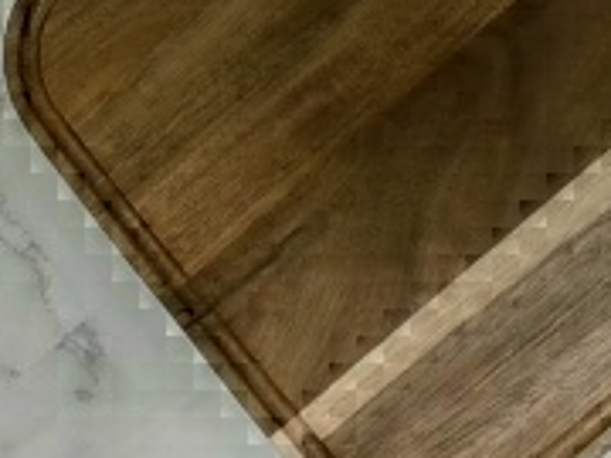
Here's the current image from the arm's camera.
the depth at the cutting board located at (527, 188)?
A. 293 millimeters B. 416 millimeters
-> B.
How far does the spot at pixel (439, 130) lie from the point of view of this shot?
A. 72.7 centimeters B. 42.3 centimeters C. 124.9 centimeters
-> B.
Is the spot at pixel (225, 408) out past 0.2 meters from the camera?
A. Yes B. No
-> A.
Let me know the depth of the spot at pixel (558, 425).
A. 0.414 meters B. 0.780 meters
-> A.
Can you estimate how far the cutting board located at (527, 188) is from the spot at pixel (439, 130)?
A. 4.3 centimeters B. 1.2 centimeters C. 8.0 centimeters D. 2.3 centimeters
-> A.
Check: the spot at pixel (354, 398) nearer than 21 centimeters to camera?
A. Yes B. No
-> B.
